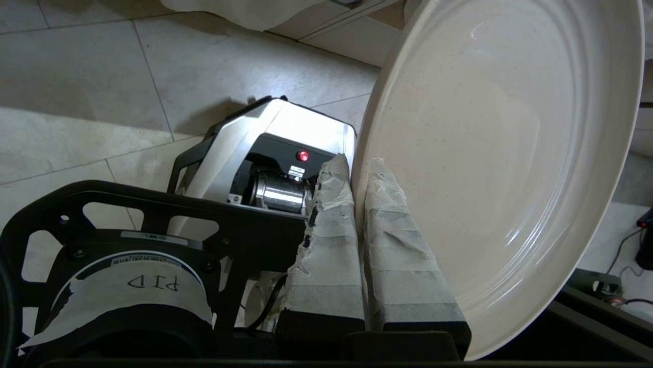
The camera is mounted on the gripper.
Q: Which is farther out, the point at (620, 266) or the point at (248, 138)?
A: That would be the point at (620, 266).
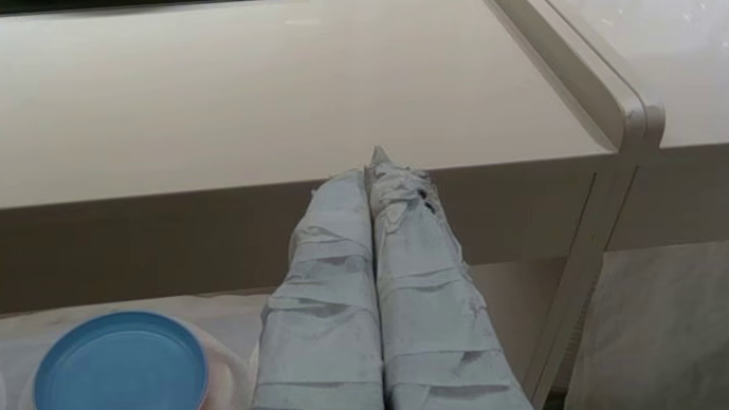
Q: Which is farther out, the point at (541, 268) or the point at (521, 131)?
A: That would be the point at (541, 268).
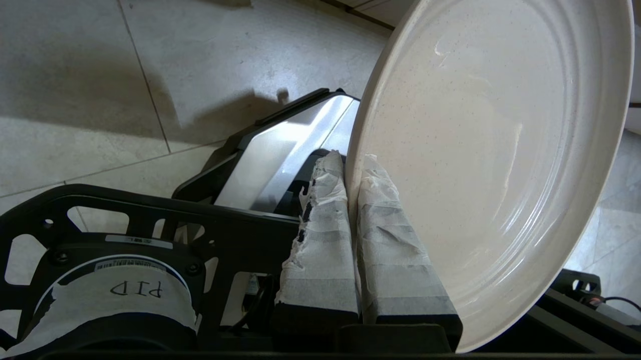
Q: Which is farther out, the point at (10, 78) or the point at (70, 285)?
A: That would be the point at (10, 78).
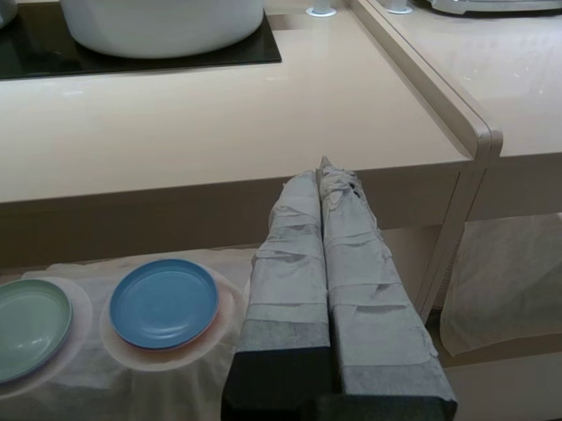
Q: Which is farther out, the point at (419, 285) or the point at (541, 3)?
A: That would be the point at (541, 3).
